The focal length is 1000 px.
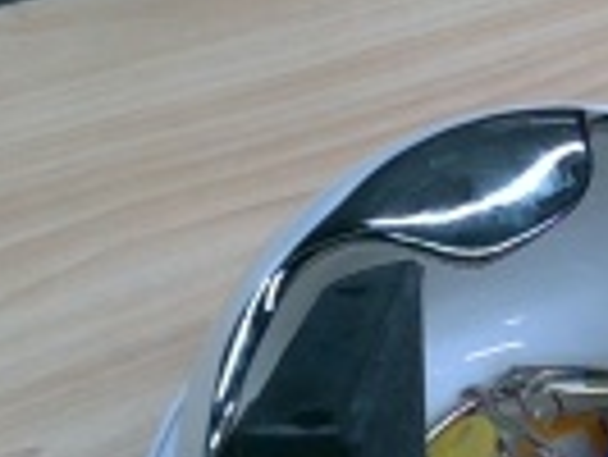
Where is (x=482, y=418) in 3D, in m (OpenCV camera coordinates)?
(0.042, 0.045, 0.229)

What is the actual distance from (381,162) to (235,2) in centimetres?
22.1

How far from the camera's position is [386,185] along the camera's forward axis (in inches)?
6.40

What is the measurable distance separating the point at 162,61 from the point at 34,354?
0.382 ft

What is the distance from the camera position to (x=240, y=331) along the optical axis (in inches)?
6.32

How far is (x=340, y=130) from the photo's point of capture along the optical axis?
1.093ft

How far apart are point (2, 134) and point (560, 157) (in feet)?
0.74

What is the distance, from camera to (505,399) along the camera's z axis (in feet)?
0.75

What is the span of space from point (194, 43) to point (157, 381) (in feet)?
0.44

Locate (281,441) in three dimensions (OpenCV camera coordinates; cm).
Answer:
(-0.1, 1.6, 7.6)

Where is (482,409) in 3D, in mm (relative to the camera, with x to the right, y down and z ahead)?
(42, 42, 229)

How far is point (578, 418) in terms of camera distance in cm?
22.3

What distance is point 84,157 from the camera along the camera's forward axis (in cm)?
33.5

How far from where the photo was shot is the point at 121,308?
0.30 metres

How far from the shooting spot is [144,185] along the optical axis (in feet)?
1.07

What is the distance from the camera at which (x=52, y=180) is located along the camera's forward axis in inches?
13.01
